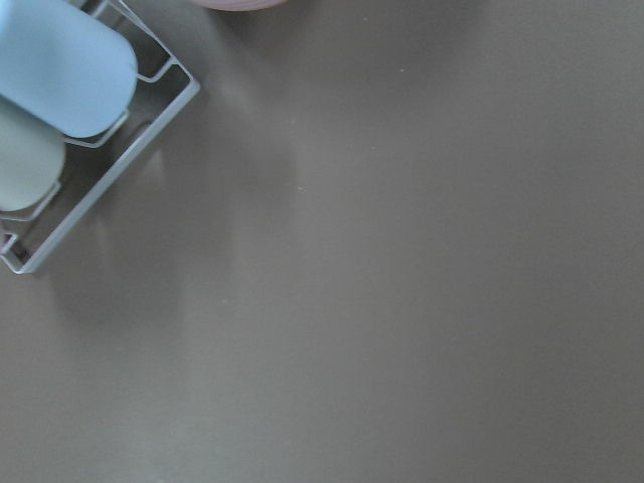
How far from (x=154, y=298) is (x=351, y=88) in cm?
23.9

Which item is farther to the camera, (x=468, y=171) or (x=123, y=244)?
(x=123, y=244)

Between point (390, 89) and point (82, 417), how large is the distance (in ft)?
1.264

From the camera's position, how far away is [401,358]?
363mm

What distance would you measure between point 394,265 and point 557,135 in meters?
0.151

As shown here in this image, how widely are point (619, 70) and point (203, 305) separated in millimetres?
362

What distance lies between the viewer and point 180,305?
1.295 ft

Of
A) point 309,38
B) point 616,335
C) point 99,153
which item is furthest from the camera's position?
point 99,153

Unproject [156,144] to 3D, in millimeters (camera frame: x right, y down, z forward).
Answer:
(-140, -84, 395)

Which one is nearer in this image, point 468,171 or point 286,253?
point 468,171

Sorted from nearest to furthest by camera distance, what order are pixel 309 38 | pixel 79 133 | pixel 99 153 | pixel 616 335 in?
pixel 79 133 → pixel 616 335 → pixel 309 38 → pixel 99 153

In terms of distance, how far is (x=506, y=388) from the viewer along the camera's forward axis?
0.350 m

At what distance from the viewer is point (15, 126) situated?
11.29 inches

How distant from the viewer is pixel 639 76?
329 mm

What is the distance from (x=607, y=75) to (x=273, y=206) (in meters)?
0.264

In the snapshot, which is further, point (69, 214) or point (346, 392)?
point (69, 214)

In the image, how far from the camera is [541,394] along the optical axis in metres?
0.346

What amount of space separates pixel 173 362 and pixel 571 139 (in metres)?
0.359

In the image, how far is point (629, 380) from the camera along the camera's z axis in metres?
0.335

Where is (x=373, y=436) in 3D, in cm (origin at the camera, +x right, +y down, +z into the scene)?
(4.1, 15.2, 36.8)

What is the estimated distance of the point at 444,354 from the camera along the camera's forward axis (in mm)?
357

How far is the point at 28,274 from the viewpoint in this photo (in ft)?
1.377

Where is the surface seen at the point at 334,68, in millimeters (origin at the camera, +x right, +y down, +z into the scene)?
(10, -137, 367)
